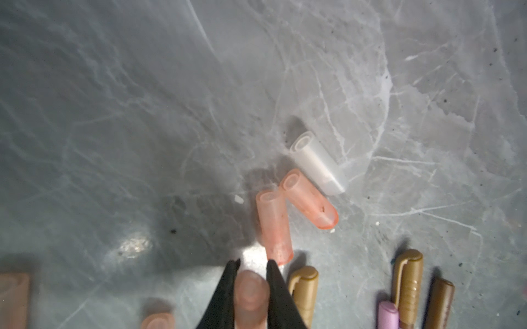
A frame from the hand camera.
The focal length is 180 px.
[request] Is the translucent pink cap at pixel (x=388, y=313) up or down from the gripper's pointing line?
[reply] down
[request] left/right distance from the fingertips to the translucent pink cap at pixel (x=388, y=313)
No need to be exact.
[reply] right by 0.10 meters
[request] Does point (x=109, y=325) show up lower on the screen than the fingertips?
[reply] yes
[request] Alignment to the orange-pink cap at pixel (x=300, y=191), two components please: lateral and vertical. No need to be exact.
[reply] right by 0.03 meters, then up by 0.03 meters
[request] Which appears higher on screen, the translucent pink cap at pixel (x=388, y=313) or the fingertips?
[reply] the fingertips
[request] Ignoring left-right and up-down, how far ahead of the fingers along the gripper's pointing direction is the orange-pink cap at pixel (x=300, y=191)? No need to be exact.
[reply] 0.02 meters
